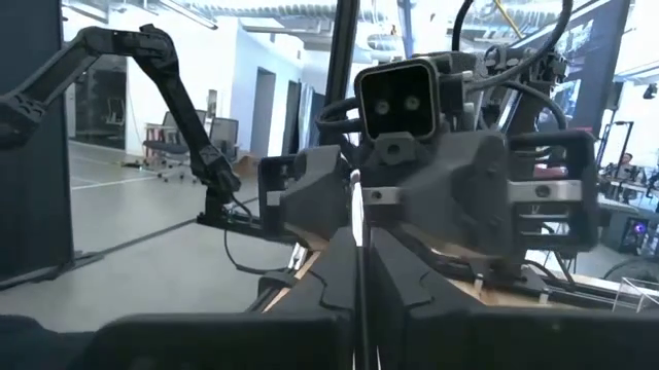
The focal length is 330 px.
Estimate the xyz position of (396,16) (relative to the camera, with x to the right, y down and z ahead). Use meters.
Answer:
(0.973, -2.375, 4.625)

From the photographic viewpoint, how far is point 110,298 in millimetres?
1790

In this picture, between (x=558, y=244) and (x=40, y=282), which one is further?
(x=40, y=282)

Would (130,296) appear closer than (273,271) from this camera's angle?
No

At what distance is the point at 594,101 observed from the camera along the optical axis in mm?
811

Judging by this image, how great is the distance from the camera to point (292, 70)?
17.242ft

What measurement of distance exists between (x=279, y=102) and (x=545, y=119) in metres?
5.040

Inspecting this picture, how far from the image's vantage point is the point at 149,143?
191.46 inches

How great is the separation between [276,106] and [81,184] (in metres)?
2.762

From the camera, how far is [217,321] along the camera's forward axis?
35mm

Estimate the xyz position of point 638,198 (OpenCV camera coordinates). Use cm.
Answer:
(358.1, 12.7, 381.0)

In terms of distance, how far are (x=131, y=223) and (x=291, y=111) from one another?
9.654ft

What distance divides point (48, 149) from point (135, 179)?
2625 millimetres

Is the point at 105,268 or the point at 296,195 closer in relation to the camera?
the point at 296,195

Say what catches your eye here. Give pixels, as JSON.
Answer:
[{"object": "thin dark makeup brush", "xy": [357, 220]}]

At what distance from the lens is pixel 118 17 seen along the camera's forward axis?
458.1 cm

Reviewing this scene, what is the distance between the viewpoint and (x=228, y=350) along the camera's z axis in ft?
0.117

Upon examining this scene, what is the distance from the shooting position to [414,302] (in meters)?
0.063
